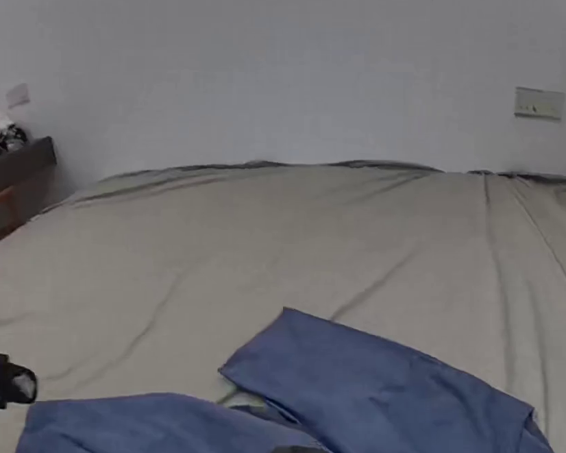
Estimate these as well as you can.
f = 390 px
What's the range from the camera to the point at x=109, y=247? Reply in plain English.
The depth is 92.4 cm.

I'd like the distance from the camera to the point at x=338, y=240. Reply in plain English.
Its depth is about 82.1 cm.

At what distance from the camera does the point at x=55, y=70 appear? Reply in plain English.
It's roughly 151.8 cm from the lens.

